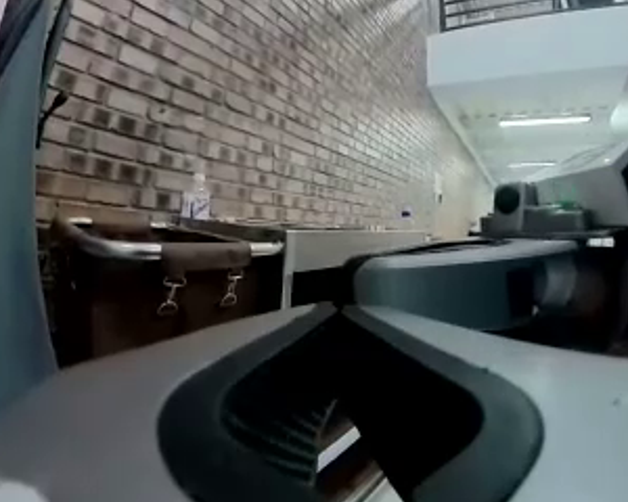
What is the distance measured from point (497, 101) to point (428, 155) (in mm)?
1145

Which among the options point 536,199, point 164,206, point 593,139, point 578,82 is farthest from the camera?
point 593,139

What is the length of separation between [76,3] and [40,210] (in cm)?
49.5

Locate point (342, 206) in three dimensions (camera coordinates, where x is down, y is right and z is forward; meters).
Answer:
(-0.226, 0.144, 1.608)

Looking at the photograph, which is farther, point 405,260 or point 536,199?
point 536,199

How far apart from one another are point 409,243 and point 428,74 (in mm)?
2461

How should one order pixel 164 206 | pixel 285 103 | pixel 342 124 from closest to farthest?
pixel 164 206 → pixel 285 103 → pixel 342 124

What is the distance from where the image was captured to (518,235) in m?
0.162

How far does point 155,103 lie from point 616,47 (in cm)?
333.2

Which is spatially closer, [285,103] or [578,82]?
[285,103]

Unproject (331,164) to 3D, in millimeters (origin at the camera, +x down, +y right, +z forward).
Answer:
(-414, 84, 1480)

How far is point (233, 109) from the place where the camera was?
95.7cm

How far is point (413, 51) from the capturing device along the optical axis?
228.5 centimetres

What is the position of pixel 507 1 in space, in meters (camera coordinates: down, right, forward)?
(-2.466, 2.047, 2.228)

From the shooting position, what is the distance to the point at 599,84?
2036 mm

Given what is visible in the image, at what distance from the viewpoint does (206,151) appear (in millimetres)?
913

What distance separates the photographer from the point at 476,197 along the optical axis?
526.0cm

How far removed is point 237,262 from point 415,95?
2523 millimetres

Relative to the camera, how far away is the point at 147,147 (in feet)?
2.497

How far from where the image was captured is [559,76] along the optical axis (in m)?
2.035

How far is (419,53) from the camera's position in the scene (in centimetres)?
242.7

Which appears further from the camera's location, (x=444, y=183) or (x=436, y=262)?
(x=444, y=183)

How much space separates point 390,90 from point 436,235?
1785 mm
